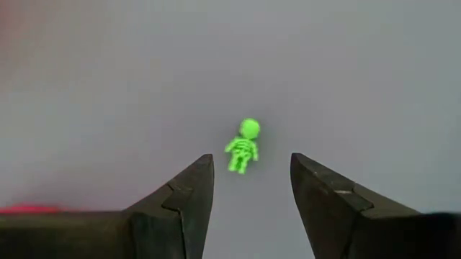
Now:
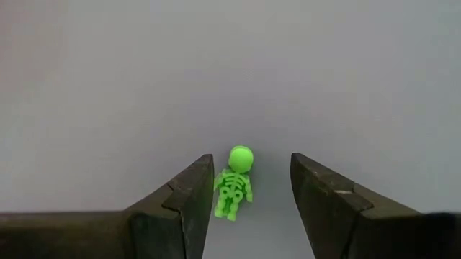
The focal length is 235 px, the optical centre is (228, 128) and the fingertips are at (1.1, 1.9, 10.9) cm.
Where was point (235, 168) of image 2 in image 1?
[245, 135]
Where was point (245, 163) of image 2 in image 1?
[254, 131]
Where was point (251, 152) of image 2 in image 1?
[258, 123]
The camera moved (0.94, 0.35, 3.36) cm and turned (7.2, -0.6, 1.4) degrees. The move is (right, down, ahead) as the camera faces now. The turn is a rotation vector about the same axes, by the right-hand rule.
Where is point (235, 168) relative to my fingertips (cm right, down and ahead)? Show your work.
Same point in image 1: (245, 135)
Lens distortion: small
Corrected for the turn = (245, 135) rotated by (-7.2, 0.6, -1.4) degrees = (248, 164)
Shift in x = 248 - 235 = 13 px
Pixels from centre = 248 - 228 = 20 px
Depth = (focal length * move right - pixels from centre * move ahead) / shift = (235 * 0.94 - 20 * 3.36) / 13 = (220.9 - 67.2) / 13 = 153.7 / 13 = 11.8 cm
Right of the camera = (x - centre x) * depth / focal length = (235 - 228) * 11.8 / 235 = 0.4 cm
Down from the camera = (y - centre y) * depth / focal length = (168 - 128) * 11.8 / 235 = 2.0 cm
Offset = (right, down, depth) - fingertips = (0.4, 2.0, 11.8) - (1.1, 1.9, 10.9) = (-0.7, 0.1, 0.9) cm
Would closing now pinch that exact spot? maybe
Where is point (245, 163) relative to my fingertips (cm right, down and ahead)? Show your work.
Same point in image 1: (254, 131)
Lens distortion: small
Corrected for the turn = (254, 131) rotated by (-7.2, 0.6, -1.4) degrees = (257, 160)
Shift in x = 257 - 245 = 12 px
Pixels from centre = 257 - 228 = 29 px
Depth = (focal length * move right - pixels from centre * move ahead) / shift = (235 * 0.94 - 29 * 3.36) / 12 = (220.9 - 97.44) / 12 = 123.46 / 12 = 10.3 cm
Right of the camera = (x - centre x) * depth / focal length = (245 - 228) * 10.3 / 235 = 0.7 cm
Down from the camera = (y - centre y) * depth / focal length = (163 - 128) * 10.3 / 235 = 1.5 cm
Offset = (right, down, depth) - fingertips = (0.7, 1.5, 10.3) - (1.1, 1.9, 10.9) = (-0.4, -0.4, -0.6) cm
Would closing now pinch that exact spot? yes
